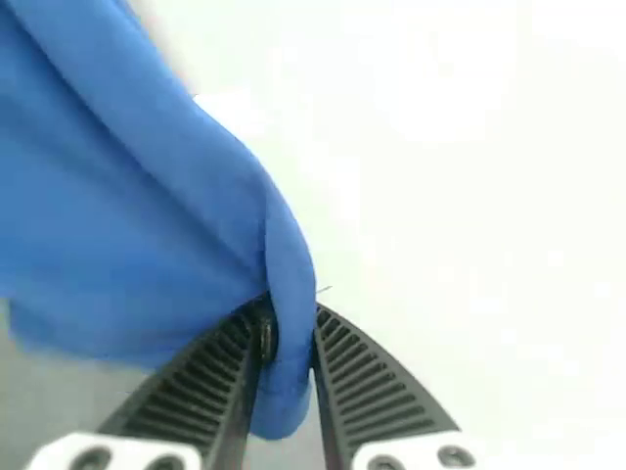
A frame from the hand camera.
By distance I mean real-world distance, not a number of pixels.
Operator: How far is pixel [395, 456] located from pixel [208, 448]?
Robot: 1.3in
Operator: If I'm looking through this camera, how far away is pixel [186, 359]?
Robot: 3.9in
Operator: depth of pixel [395, 456]
Robot: 3.0in
Operator: checking depth order, pixel [235, 323] or pixel [208, 448] nearer the camera?
Robot: pixel [208, 448]
Operator: Can you tell how far pixel [198, 375] is from the camera?
Robot: 3.8in
Operator: Depth of pixel [99, 454] from the viewer?
Robot: 2.8in
Operator: What's the camera depth reading for pixel [157, 381]?
Robot: 3.6in
Operator: Estimate the true distance between pixel [198, 375] and pixel [186, 359].
Robot: 0.2in
